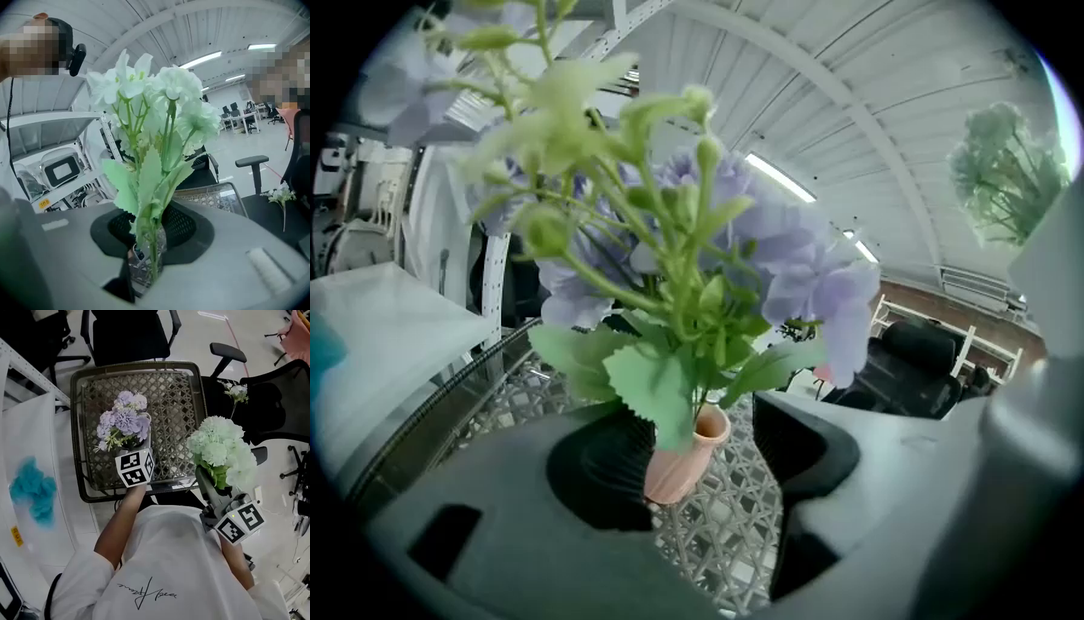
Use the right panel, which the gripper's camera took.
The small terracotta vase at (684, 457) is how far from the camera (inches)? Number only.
5
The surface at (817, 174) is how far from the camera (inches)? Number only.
79
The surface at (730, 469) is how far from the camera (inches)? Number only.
9
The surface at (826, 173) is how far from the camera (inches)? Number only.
74
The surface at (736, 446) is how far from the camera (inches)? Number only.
10
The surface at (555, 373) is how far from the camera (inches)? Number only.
10
